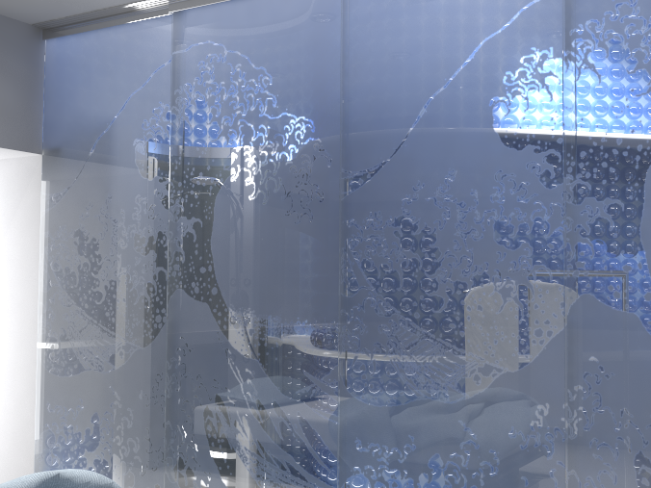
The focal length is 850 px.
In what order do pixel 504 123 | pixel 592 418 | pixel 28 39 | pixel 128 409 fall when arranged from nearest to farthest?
pixel 592 418
pixel 504 123
pixel 128 409
pixel 28 39

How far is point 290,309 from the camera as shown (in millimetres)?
4047

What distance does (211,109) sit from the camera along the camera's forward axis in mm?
4370

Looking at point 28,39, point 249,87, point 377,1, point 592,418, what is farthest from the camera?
point 28,39

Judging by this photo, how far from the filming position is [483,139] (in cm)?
352

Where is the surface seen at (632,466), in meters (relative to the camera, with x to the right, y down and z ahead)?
(1.14, 0.82, 3.11)

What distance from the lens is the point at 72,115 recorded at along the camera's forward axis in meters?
4.97

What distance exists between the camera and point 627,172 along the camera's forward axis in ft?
10.4

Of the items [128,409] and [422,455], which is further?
[128,409]

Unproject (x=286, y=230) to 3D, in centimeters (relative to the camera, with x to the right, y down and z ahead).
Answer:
(-18, -6, 408)

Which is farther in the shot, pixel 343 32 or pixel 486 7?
pixel 343 32

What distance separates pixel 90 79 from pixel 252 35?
1177 millimetres

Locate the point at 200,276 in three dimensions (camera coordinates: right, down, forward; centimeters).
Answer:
(-63, 17, 436)

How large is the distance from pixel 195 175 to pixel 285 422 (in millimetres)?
1333

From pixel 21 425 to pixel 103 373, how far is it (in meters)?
0.77

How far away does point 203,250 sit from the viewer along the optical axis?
4355mm

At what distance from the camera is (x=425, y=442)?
3.61m

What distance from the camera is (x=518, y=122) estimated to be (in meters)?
3.44

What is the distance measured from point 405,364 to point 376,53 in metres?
1.39

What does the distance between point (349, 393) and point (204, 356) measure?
0.87m

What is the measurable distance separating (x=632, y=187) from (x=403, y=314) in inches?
43.4

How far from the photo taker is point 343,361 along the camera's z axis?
3.85 m

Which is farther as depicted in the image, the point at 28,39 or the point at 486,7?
the point at 28,39
